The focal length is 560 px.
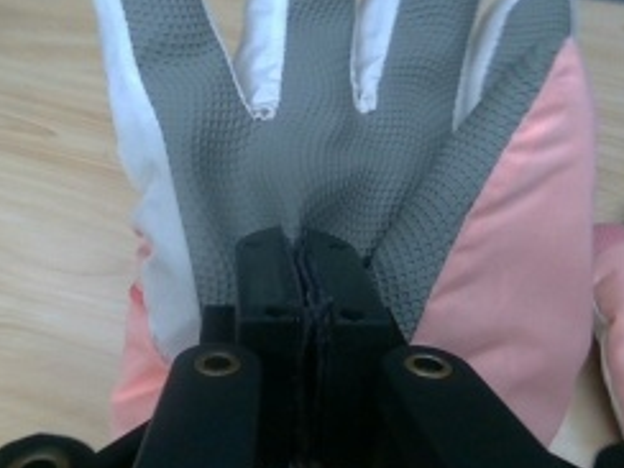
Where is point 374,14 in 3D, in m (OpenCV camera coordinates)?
(0.015, -0.055, 0.144)

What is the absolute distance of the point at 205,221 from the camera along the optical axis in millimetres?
118

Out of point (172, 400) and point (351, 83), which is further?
point (351, 83)

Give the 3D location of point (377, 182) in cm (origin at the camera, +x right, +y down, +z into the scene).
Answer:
(1.5, -1.2, 13.9)

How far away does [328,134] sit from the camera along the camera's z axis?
13.5cm

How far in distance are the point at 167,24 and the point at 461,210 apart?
2.95 inches

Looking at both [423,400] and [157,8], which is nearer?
[423,400]

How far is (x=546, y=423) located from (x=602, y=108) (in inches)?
8.90

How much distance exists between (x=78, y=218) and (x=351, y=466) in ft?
0.688

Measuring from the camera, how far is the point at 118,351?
0.717 feet

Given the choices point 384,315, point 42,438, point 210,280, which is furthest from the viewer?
point 210,280

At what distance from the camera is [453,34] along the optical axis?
5.68 inches

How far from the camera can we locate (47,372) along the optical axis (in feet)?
0.694

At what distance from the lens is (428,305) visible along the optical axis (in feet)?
0.393

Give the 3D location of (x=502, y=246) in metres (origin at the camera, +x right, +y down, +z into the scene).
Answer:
(0.040, 0.003, 0.124)

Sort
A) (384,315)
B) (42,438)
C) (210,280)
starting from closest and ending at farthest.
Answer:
(42,438), (384,315), (210,280)

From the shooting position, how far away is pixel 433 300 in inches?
4.72

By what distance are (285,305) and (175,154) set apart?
0.167 ft

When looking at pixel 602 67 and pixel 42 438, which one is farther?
pixel 602 67

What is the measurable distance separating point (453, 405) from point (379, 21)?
0.105m

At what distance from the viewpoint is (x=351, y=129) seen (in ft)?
0.453

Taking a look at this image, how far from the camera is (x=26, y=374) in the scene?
0.690 feet

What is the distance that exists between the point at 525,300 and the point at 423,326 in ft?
0.081
